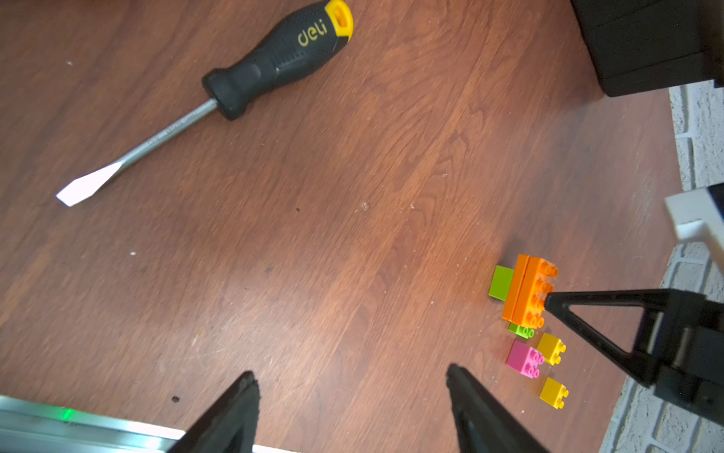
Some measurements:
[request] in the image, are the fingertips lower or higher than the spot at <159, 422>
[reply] higher
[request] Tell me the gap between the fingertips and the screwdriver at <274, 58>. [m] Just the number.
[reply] 0.143
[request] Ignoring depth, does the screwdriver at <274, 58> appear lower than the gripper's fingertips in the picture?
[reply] no
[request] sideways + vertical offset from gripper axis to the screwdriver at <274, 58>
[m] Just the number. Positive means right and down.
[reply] (-0.042, -0.103)
